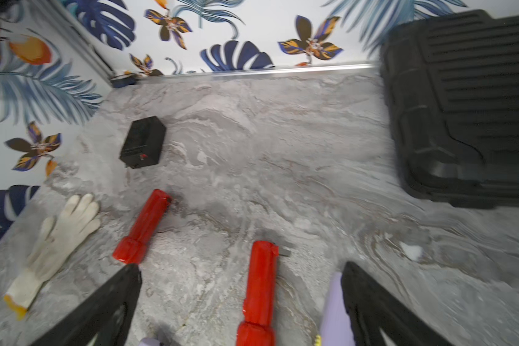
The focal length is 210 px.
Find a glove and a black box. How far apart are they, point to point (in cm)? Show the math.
Glove: pixel (61, 237), depth ≈ 43.6 cm
Black box: pixel (143, 143), depth ≈ 44.0 cm
Offset across the image ≈ 25.2 cm
Depth offset = 44.0 − 43.6 = 0.4 cm
Distance = √(offset across the image² + depth offset²) = √(25.2² + 0.4²) = 25.2 cm
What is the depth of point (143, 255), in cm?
35.0
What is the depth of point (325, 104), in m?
0.408
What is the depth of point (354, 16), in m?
0.395
